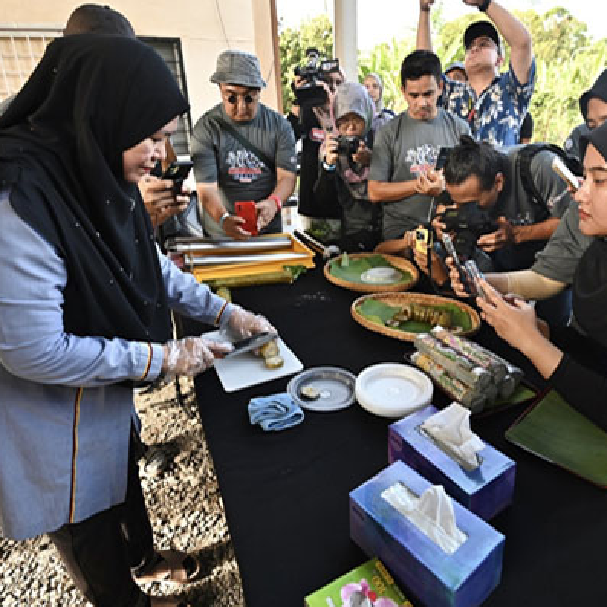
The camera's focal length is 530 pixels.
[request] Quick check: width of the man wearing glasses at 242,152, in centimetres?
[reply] 43.3 cm
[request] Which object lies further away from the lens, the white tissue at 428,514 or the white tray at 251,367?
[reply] the white tray
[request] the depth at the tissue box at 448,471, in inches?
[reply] 32.4 in
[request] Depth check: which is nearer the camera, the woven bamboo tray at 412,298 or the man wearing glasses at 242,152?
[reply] the woven bamboo tray
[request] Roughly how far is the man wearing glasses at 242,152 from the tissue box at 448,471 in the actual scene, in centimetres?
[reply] 181.1 cm
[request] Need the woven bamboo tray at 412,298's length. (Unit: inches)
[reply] 14.7 in
